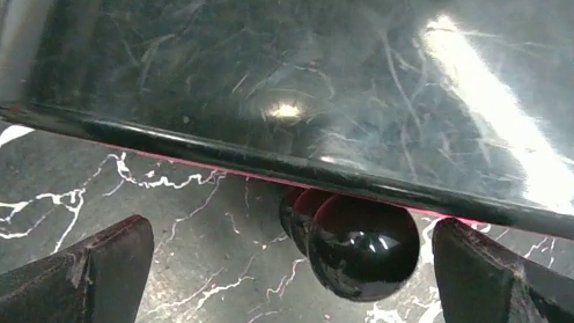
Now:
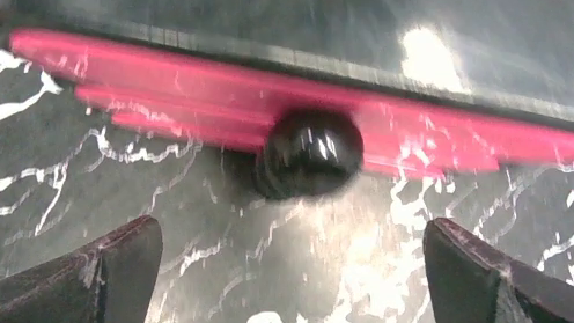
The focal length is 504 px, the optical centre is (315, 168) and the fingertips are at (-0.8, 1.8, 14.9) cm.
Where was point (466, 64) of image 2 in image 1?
[557, 175]
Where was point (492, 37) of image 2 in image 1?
out of view
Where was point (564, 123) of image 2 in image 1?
out of view
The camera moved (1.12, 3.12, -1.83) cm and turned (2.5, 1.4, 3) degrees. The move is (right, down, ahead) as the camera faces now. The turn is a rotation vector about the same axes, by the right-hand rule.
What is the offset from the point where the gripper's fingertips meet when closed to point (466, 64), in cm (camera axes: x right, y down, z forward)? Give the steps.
Match in image 1: (557, 175)
Lens distortion: small
With the camera's turn undone = (557, 175) rotated by (-2.5, -1.4, -3) degrees = (543, 185)
Disparity in y = 185 - 64 = 121 px
Pixels from centre = 185 - 168 = 17 px
Depth = (focal length * move down - pixels from centre * move ahead) / disparity = (504 * 3.12 - 17 * (-1.83)) / 121 = (1572.48 - (-31.11)) / 121 = 1603.59 / 121 = 13.3 cm
Right of the camera = (x - centre x) * depth / focal length = (466 - 315) * 13.3 / 504 = 4.0 cm
Down from the camera = (y - centre y) * depth / focal length = (64 - 168) * 13.3 / 504 = -2.7 cm
Offset = (right, down, depth) - fingertips = (4.0, -2.7, 13.3) - (-0.8, 1.8, 14.9) = (4.8, -4.5, -1.6) cm
Is that point where the fingertips would close? no
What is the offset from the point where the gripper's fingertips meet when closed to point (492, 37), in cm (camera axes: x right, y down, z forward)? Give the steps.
Match in image 1: out of view, so can't triangulate
Depth by eye: about 13.2 cm
Right of the camera = (x - centre x) * depth / focal length = (492 - 315) * 13.2 / 504 = 4.6 cm
Down from the camera = (y - centre y) * depth / focal length = (37 - 168) * 13.2 / 504 = -3.4 cm
Offset = (right, down, depth) - fingertips = (4.6, -3.4, 13.2) - (-0.8, 1.8, 14.9) = (5.4, -5.2, -1.7) cm
Is that point where the fingertips would close? no
